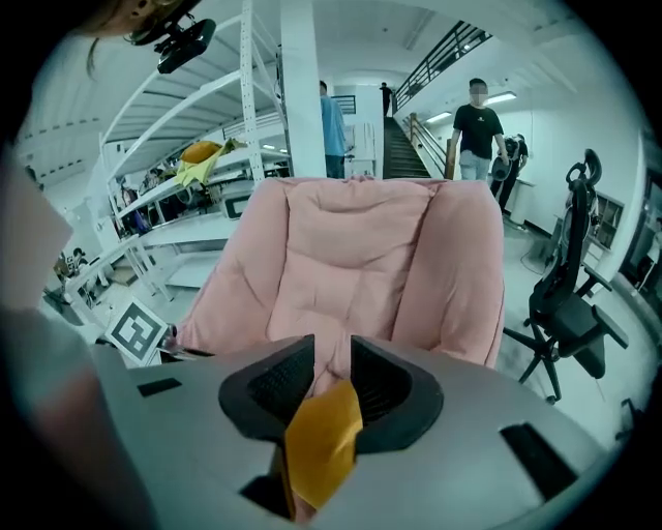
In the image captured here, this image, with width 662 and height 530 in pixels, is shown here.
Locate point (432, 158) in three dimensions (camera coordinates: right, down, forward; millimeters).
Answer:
(2484, -2546, 3010)

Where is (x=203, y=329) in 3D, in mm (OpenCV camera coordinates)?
(-332, 173, 322)

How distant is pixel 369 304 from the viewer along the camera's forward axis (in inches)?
14.07

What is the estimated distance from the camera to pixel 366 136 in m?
2.596

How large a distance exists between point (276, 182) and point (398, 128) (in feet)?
16.532

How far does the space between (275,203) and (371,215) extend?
0.291 meters

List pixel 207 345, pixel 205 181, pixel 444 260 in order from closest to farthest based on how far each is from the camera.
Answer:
pixel 444 260 → pixel 207 345 → pixel 205 181

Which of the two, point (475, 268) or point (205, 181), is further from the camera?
point (205, 181)

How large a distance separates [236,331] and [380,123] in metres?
3.673

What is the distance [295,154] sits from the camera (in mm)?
1000

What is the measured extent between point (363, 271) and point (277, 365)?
1.099 ft

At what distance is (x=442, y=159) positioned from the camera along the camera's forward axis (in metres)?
2.758

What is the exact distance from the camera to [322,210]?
0.387 metres

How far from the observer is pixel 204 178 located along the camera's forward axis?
0.624m

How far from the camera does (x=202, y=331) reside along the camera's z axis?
32.0 cm

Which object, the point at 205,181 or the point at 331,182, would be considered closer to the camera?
the point at 331,182

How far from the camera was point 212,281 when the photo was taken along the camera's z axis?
380mm
